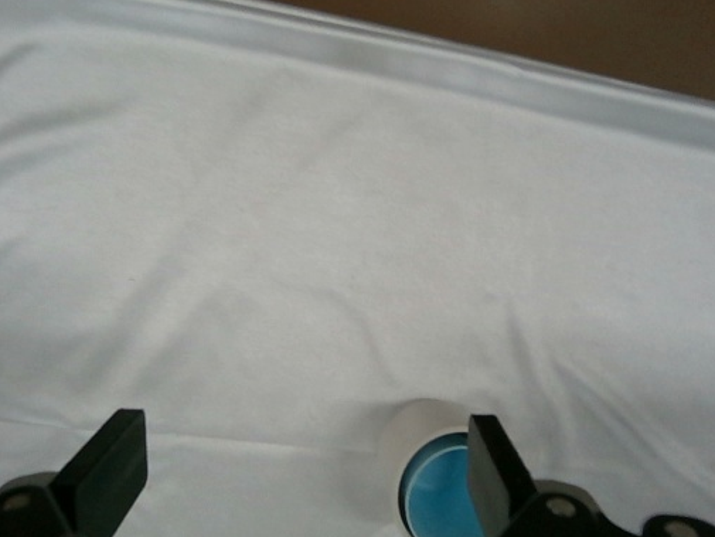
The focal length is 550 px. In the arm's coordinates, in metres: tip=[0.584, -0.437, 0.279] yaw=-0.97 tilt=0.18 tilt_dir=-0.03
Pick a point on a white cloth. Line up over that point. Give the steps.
White cloth: at (310, 197)
Spot straight below the gripper: (295, 328)
Error right in the image ≈ 0.015 m
Error up in the image ≈ 0.106 m
Image right, in the arm's axes = (cos(yaw), sin(yaw)) = (cos(-0.97), sin(-0.97)) = (0.565, -0.825)
Image up, in the arm's axes = (-sin(yaw), cos(yaw)) = (0.825, 0.565)
Move = error right × image right + error up × image up = 0.015 × (0.565, -0.825) + 0.106 × (0.825, 0.565) = (0.096, 0.048) m
Target = tip + move = (0.584, -0.437) + (0.096, 0.048) = (0.680, -0.389) m
Length of the move = √(0.096² + 0.048²) = 0.107 m
Lined up already (within 0.02 m)? 0.107 ≥ 0.02, so no
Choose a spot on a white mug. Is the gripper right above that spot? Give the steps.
White mug: at (419, 431)
Spot straight below the gripper: (295, 328)
Error right in the image ≈ 0.089 m
Error up in the image ≈ -0.073 m
Image right, in the arm's axes = (cos(yaw), sin(yaw)) = (cos(-0.97), sin(-0.97)) = (0.565, -0.825)
Image up, in the arm's axes = (-sin(yaw), cos(yaw)) = (0.825, 0.565)
Move = error right × image right + error up × image up = 0.089 × (0.565, -0.825) + (-0.073) × (0.825, 0.565) = (-0.010, -0.115) m
Target = tip + move = (0.584, -0.437) + (-0.010, -0.115) = (0.574, -0.552) m
Length of the move = √((-0.010)² + (-0.115)²) = 0.115 m
Lined up (within 0.02 m)? 0.115 ≥ 0.02, so no
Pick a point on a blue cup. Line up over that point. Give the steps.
Blue cup: at (445, 506)
Spot straight below the gripper: (295, 328)
Error right in the image ≈ 0.097 m
Error up in the image ≈ -0.114 m
Image right, in the arm's axes = (cos(yaw), sin(yaw)) = (cos(-0.97), sin(-0.97)) = (0.565, -0.825)
Image up, in the arm's axes = (-sin(yaw), cos(yaw)) = (0.825, 0.565)
Move = error right × image right + error up × image up = 0.097 × (0.565, -0.825) + (-0.114) × (0.825, 0.565) = (-0.039, -0.144) m
Target = tip + move = (0.584, -0.437) + (-0.039, -0.144) = (0.545, -0.581) m
Length of the move = √((-0.039)² + (-0.144)²) = 0.149 m
Lined up already (within 0.02 m)? 0.149 ≥ 0.02, so no
